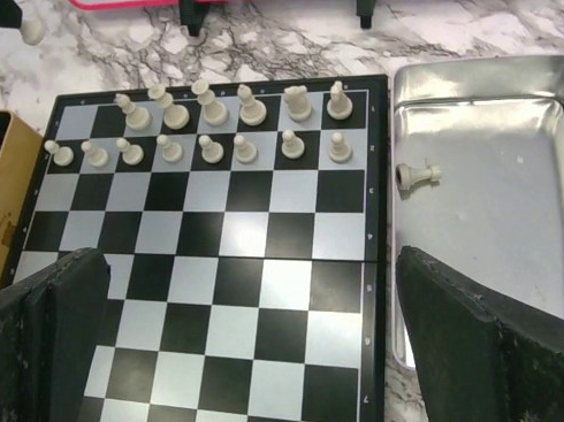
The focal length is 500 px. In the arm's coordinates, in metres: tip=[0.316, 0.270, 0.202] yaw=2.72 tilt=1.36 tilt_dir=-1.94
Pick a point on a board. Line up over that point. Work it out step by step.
Board: pixel (235, 375)
Where the gripper would land: (323, 354)
Offset right in the picture: about -0.055 m
Offset up in the picture: about -0.009 m
Picture right, in the arm's axes = (cos(yaw), sin(yaw)) = (cos(2.72), sin(2.72)) = (-0.912, 0.409)
Picture up, in the arm's axes = (-sin(yaw), cos(yaw)) = (-0.409, -0.912)
Move = offset right * picture right + offset up * picture up = -0.055 * (-0.912, 0.409) + (-0.009) * (-0.409, -0.912) = (0.054, -0.014) m
New position = tip + move = (0.316, 0.270) + (0.054, -0.014) = (0.370, 0.256) m
Length of the move = sqrt(0.054^2 + (-0.014)^2) = 0.056 m
Lined up before moving (within 0.02 m)? 0.056 >= 0.02, so no
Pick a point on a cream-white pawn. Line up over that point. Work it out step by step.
Cream-white pawn: pixel (130, 151)
Where the gripper would land: (323, 354)
Offset right in the picture: about -0.139 m
Offset up in the picture: about 0.155 m
Picture right, in the arm's axes = (cos(yaw), sin(yaw)) = (cos(2.72), sin(2.72)) = (-0.912, 0.409)
Picture up, in the arm's axes = (-sin(yaw), cos(yaw)) = (-0.409, -0.912)
Move = offset right * picture right + offset up * picture up = -0.139 * (-0.912, 0.409) + 0.155 * (-0.409, -0.912) = (0.063, -0.198) m
New position = tip + move = (0.316, 0.270) + (0.063, -0.198) = (0.379, 0.072) m
Length of the move = sqrt(0.063^2 + (-0.198)^2) = 0.208 m
Lined up before moving (within 0.02 m)? 0.208 >= 0.02, so no
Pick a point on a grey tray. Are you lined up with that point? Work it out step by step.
Grey tray: pixel (513, 220)
Where the gripper would land: (323, 354)
Offset right in the picture: about 0.124 m
Offset up in the picture: about 0.078 m
Picture right, in the arm's axes = (cos(yaw), sin(yaw)) = (cos(2.72), sin(2.72)) = (-0.912, 0.409)
Picture up, in the arm's axes = (-sin(yaw), cos(yaw)) = (-0.409, -0.912)
Move = offset right * picture right + offset up * picture up = 0.124 * (-0.912, 0.409) + 0.078 * (-0.409, -0.912) = (-0.145, -0.020) m
New position = tip + move = (0.316, 0.270) + (-0.145, -0.020) = (0.171, 0.250) m
Length of the move = sqrt((-0.145)^2 + (-0.020)^2) = 0.146 m
Lined up (within 0.02 m)? 0.146 >= 0.02, so no
